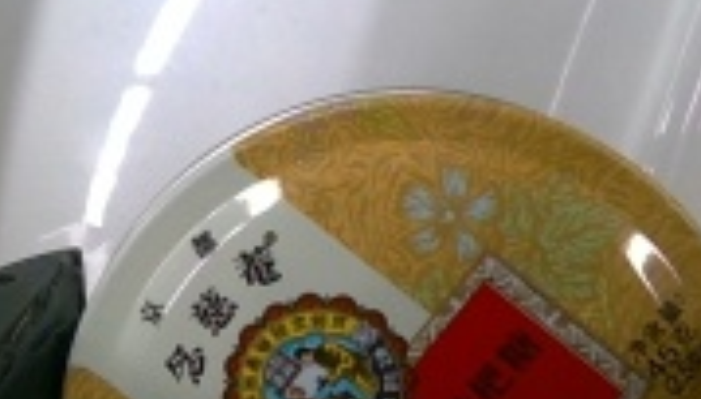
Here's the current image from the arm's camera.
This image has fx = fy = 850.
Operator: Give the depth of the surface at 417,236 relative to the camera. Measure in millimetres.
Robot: It's about 81mm away.
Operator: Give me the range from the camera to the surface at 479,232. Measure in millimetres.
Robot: Its depth is about 81mm.
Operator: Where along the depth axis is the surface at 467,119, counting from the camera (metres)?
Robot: 0.081m from the camera.
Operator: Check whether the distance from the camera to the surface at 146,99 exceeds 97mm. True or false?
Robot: true
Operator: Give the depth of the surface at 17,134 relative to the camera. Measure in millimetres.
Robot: About 172mm.
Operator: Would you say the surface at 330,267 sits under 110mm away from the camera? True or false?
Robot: true
